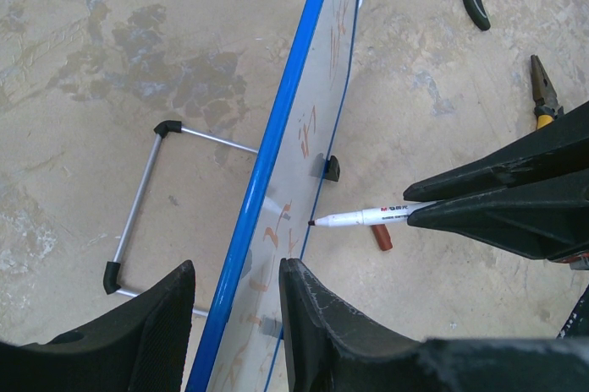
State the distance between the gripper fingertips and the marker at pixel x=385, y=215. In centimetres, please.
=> 9.8 cm.
